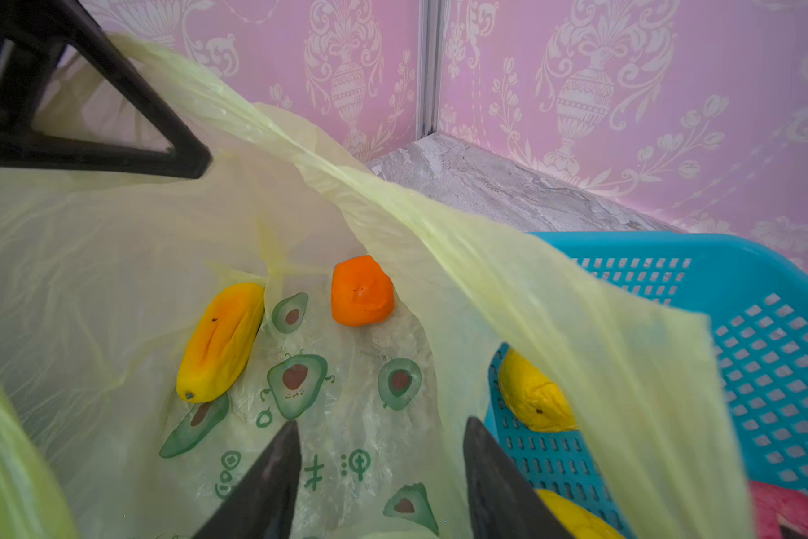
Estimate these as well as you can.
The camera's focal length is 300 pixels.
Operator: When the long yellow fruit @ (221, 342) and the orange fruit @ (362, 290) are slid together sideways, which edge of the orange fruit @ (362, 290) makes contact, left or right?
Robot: Left
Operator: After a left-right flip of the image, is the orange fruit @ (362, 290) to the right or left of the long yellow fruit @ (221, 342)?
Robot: Left
